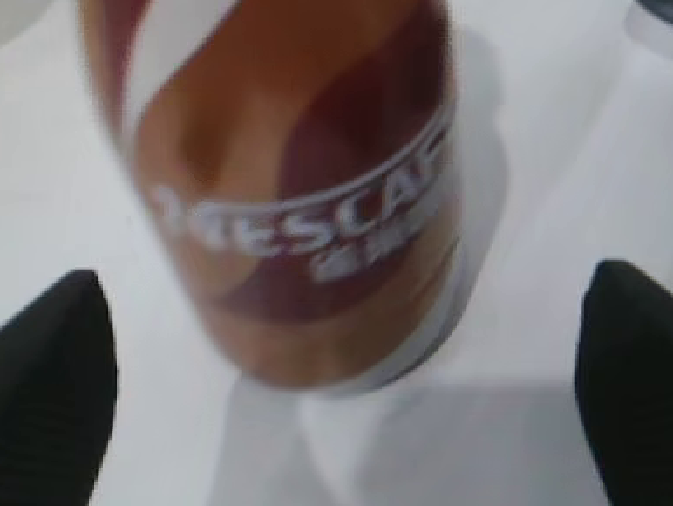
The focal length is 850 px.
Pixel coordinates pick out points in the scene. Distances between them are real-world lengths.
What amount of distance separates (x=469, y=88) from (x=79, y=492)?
0.370ft

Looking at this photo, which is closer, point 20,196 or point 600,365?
point 600,365

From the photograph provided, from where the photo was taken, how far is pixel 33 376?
97 mm

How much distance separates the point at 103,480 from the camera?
0.149 metres

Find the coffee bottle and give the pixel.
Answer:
(276,103)

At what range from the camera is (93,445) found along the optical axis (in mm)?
117

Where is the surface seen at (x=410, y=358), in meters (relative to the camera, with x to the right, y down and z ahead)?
(0.013, 0.018, 0.147)

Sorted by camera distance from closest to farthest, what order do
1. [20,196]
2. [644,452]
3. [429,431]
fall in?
[644,452] → [429,431] → [20,196]

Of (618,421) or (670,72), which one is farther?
(670,72)

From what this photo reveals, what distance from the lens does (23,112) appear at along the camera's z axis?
201 mm

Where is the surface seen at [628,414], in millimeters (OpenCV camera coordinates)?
(35, 19, 105)

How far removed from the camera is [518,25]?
0.625ft

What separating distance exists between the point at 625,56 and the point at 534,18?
0.077 ft

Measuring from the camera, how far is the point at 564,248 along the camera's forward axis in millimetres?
155

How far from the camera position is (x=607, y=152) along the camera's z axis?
0.541 feet

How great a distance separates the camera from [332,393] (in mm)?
150

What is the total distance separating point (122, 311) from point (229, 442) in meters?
0.036
